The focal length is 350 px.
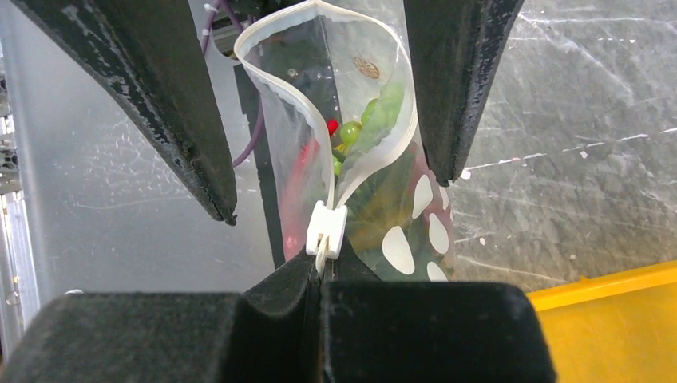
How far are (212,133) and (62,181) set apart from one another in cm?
57.9

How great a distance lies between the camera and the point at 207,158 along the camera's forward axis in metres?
0.07

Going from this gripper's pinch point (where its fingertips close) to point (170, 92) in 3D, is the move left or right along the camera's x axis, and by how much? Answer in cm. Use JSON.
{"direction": "left", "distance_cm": 2.6}

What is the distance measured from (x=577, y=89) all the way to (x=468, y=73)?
38.9cm

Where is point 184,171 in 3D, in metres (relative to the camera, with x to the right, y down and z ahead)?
(-0.035, -0.004, 0.075)

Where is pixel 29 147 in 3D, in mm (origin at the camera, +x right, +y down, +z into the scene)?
(-483, -66, 525)

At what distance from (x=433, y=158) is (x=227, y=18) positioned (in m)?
0.44

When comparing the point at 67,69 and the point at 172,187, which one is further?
the point at 67,69

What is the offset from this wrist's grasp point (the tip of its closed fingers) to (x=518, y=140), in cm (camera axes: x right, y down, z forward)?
(20.0, -7.4, 23.7)

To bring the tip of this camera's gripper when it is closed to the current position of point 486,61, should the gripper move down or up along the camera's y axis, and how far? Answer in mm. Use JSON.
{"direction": "up", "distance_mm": 45}

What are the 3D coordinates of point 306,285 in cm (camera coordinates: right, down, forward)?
(-0.9, 2.3, 8.3)

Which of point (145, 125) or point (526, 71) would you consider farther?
point (526, 71)

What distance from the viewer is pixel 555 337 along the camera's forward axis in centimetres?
37.6

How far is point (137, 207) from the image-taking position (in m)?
0.48

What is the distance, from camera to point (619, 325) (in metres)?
0.36

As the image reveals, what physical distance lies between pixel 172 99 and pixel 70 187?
0.58 metres

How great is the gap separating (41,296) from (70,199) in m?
0.16

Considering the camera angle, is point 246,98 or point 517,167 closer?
point 517,167

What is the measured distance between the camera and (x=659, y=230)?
1.176 ft

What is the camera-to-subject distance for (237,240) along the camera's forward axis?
450 millimetres

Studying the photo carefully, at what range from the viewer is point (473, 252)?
0.40 meters

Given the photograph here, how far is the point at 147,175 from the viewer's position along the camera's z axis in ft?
1.57

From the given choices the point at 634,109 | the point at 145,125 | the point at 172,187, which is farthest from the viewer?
the point at 172,187

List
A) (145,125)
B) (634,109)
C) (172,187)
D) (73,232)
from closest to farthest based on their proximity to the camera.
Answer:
(145,125) → (634,109) → (172,187) → (73,232)

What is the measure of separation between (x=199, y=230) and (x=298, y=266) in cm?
40.8

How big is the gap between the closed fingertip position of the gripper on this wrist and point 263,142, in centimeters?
31.9

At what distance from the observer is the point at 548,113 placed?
1.246ft
